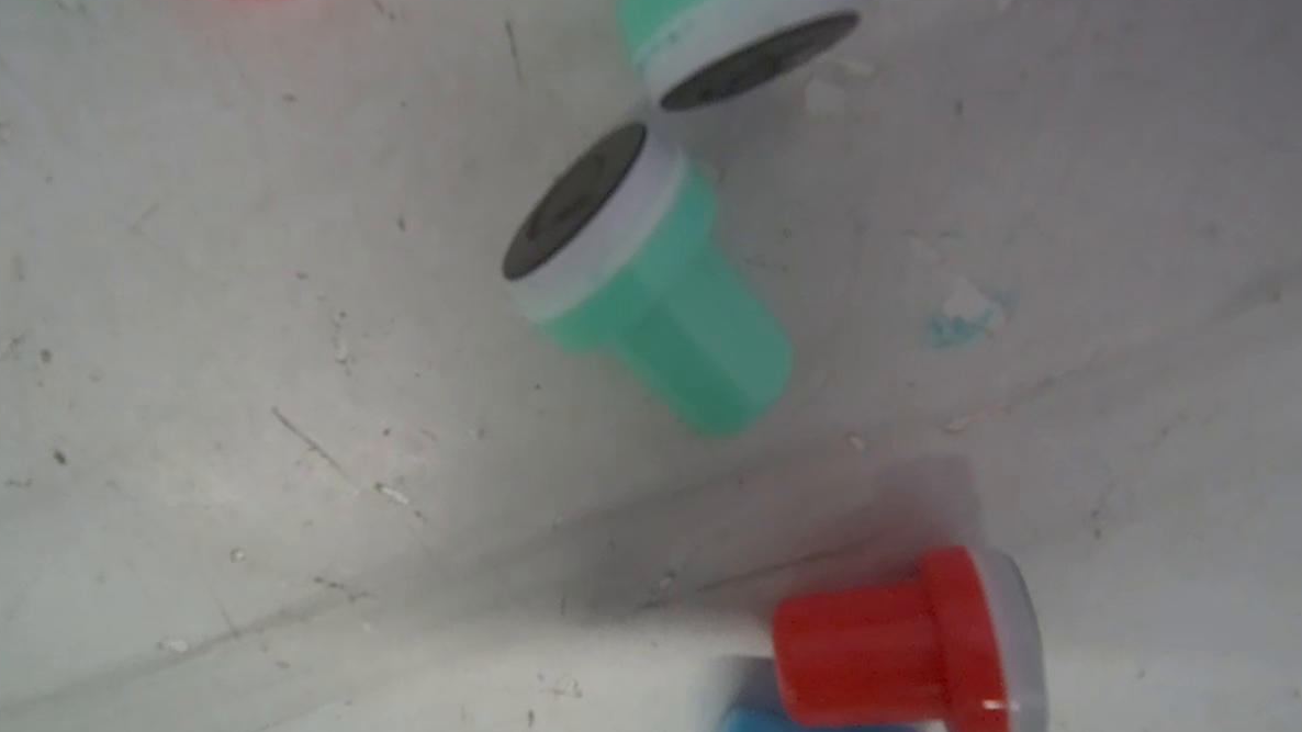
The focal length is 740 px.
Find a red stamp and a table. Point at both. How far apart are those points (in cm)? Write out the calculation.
Red stamp: pixel (905, 650), depth ≈ 10.4 cm
Table: pixel (34, 533), depth ≈ 11.4 cm
Difference in the image plane ≈ 13.2 cm
Depth difference = 11.4 - 10.4 = 1.0 cm
Total distance = √(difference in the image plane² + depth difference²) = √(13.2² + 1.0²) = 13.2 cm
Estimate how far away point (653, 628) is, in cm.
12.2
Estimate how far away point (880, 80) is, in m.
0.098
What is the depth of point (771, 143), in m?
0.100
